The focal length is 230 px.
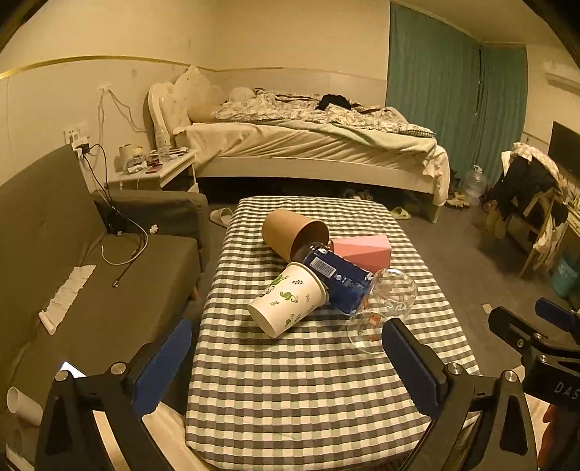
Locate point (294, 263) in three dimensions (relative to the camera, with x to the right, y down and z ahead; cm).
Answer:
(0.6, 3.7, 29.9)

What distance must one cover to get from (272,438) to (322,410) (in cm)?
6.2

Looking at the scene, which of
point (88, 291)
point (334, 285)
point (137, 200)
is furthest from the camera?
point (137, 200)

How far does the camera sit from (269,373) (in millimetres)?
234

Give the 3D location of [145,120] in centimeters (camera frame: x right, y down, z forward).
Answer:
(-94.1, -78.3, 119.0)

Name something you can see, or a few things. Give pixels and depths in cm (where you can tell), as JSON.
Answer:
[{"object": "bed", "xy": [313, 145], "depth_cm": 138.7}, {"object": "checked table", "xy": [295, 391], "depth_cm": 21.5}, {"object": "nightstand", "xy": [174, 165], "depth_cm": 104.8}, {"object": "dark blue cup", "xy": [339, 282], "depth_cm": 28.8}, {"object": "pink faceted cup", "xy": [364, 251], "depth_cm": 35.3}, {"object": "clear glass cup", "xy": [385, 304]}]

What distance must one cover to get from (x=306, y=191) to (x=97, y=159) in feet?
4.796

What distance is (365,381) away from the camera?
0.225 metres

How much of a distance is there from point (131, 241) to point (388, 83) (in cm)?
312.1

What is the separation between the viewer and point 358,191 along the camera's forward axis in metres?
1.698

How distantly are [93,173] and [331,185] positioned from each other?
5.269 feet

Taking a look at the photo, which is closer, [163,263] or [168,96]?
[163,263]

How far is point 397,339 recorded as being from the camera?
87mm

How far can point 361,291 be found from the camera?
0.275 m

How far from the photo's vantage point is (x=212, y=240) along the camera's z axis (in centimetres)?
129.9

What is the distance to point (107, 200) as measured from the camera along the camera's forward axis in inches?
29.20

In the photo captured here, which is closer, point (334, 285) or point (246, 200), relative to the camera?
point (334, 285)

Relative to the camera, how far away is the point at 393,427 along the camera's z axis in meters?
0.171
